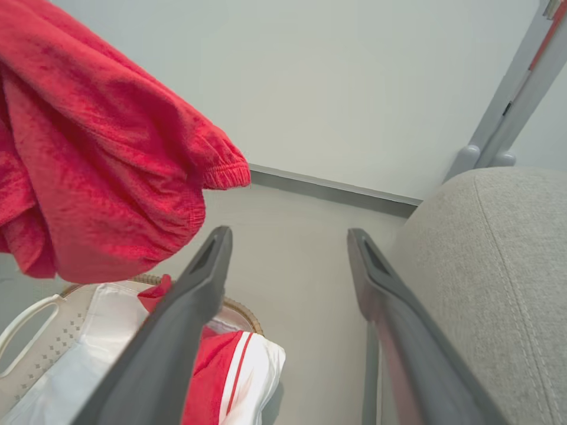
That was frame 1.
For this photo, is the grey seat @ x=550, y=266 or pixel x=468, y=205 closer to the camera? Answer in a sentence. The grey seat @ x=550, y=266 is the nearer one.
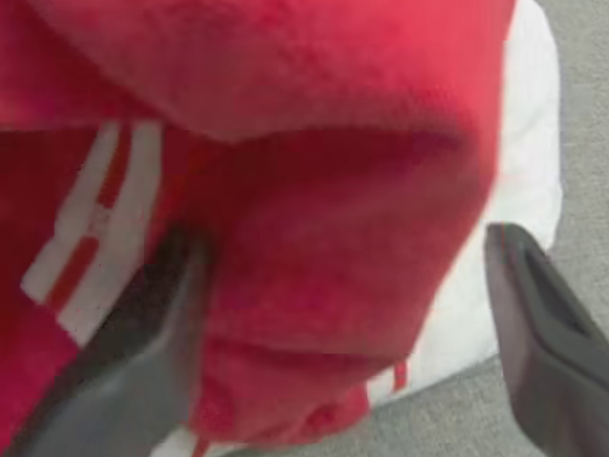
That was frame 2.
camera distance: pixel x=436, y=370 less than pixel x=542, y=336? no
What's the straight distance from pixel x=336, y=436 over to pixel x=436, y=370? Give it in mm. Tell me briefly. Approximately 29 mm.
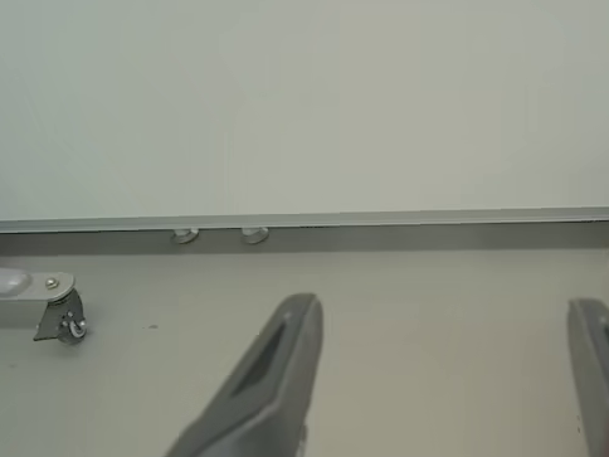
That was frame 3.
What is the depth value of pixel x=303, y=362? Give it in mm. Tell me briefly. Roughly 101 mm.
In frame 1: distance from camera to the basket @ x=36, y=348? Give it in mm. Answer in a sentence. Its depth is about 360 mm.
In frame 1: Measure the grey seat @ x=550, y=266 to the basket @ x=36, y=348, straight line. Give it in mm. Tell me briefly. Around 577 mm, point to point.
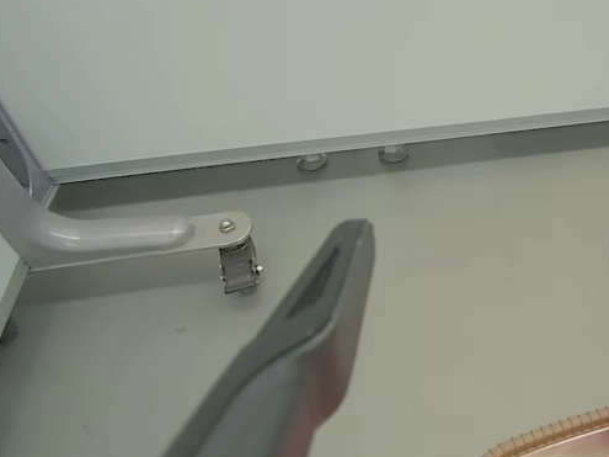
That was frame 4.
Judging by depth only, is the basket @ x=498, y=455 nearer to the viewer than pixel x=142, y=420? yes
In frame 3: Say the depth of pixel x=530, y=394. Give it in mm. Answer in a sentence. The depth is 621 mm.
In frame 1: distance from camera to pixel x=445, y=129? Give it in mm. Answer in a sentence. Its depth is about 606 mm.
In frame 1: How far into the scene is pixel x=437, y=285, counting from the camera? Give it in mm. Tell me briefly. About 288 mm from the camera.
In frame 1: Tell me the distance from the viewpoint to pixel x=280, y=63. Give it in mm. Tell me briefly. 617 mm.
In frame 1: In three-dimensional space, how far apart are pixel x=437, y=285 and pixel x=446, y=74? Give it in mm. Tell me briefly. Somewhere around 437 mm.
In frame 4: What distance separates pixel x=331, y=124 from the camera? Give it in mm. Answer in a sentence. It's about 767 mm away.
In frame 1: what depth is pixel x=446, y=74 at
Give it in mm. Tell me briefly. Roughly 545 mm from the viewpoint.
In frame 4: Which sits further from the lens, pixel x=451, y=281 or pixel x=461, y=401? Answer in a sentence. Pixel x=451, y=281 is the more distant one.
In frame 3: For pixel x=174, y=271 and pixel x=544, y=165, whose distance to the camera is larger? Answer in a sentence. Pixel x=174, y=271, it's more distant.
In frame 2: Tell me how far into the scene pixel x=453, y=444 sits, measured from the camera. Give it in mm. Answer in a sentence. I'd estimate 158 mm.
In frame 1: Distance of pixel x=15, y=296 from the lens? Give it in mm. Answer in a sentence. I'd say 560 mm.
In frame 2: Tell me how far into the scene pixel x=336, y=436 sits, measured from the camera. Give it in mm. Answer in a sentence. The depth is 154 mm.
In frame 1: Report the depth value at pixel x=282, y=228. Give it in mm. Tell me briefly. Roughly 750 mm from the viewpoint.
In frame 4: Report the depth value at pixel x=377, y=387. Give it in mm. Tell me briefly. Looks like 609 mm.
